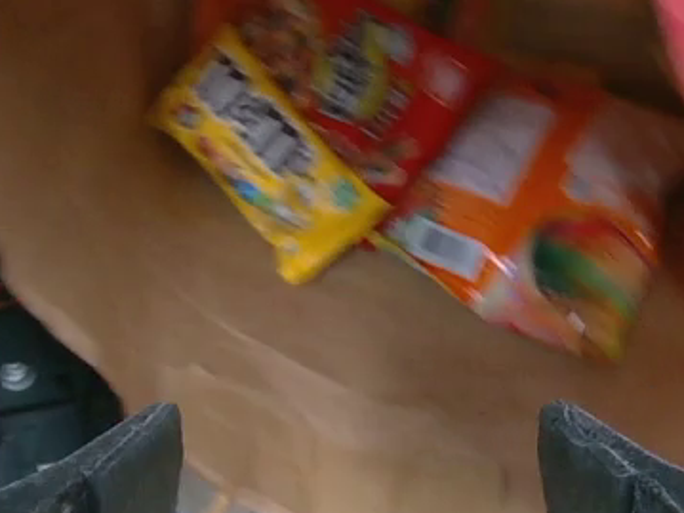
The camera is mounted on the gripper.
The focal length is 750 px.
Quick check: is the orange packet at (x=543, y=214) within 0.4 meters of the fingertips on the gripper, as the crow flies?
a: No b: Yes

b

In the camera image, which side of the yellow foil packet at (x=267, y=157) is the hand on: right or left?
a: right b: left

a

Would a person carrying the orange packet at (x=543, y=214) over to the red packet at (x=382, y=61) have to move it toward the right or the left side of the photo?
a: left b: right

a

